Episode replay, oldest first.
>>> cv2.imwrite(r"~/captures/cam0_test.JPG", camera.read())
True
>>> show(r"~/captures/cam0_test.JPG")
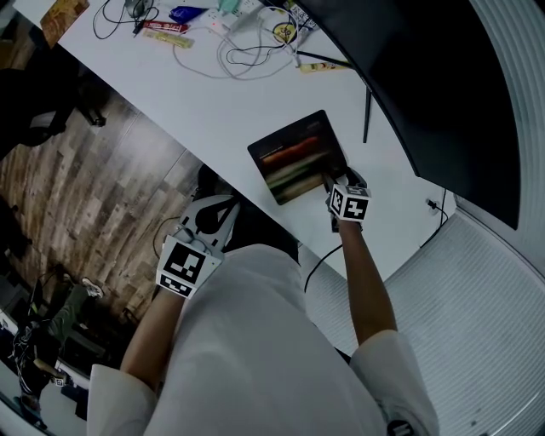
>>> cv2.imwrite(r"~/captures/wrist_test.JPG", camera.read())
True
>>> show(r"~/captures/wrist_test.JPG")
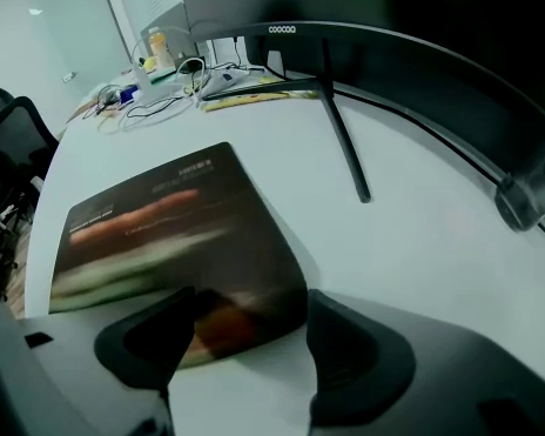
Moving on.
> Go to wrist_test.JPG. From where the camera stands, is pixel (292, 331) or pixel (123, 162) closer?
pixel (292, 331)
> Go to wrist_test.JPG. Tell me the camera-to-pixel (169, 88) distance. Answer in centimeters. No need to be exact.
33
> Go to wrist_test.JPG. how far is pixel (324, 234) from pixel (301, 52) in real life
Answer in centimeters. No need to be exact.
36
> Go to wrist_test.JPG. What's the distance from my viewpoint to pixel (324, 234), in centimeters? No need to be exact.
14
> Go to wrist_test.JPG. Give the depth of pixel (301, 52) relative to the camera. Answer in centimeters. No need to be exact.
26
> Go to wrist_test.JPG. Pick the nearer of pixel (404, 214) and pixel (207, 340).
pixel (207, 340)
